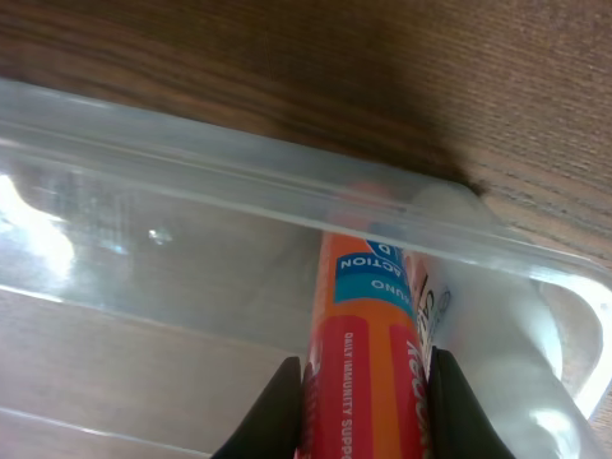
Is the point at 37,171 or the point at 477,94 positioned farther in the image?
the point at 37,171

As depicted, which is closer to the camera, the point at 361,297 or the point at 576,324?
the point at 361,297

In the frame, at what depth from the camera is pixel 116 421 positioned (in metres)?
0.272

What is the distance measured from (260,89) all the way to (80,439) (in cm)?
25.7

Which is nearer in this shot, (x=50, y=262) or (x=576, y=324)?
(x=576, y=324)

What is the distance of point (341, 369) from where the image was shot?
77 millimetres

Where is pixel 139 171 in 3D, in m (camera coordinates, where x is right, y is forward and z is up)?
(-0.078, 0.201, 0.027)

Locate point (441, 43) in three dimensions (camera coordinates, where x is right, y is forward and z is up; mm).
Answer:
(56, 164, 76)

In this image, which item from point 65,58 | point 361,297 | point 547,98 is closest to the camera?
point 361,297

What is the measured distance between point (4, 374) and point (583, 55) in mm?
357

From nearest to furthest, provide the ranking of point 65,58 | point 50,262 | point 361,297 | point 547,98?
point 361,297, point 547,98, point 65,58, point 50,262

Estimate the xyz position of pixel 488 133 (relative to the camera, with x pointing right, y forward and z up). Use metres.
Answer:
(0.080, 0.173, 0.042)

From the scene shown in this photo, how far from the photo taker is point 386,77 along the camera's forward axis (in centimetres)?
17.2

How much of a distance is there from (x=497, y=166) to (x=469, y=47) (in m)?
0.052

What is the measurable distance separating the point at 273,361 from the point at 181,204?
3.95 inches

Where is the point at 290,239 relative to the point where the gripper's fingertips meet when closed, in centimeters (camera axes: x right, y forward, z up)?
(-1.5, 10.9, 3.0)

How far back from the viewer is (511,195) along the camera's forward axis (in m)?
0.181

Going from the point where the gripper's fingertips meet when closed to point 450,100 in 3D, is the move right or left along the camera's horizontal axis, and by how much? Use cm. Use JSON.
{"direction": "right", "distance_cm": 5.4}

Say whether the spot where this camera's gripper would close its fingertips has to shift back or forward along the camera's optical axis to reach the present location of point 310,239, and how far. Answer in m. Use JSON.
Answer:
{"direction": "forward", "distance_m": 0.107}

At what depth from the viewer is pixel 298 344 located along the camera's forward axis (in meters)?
0.228

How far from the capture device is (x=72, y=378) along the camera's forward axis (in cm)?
26.4

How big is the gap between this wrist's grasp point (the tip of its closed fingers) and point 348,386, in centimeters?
2.2

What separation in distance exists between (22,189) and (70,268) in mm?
46

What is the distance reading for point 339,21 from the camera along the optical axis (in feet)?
0.548

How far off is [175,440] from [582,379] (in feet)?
0.806

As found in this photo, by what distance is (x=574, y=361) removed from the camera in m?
0.207

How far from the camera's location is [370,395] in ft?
0.234
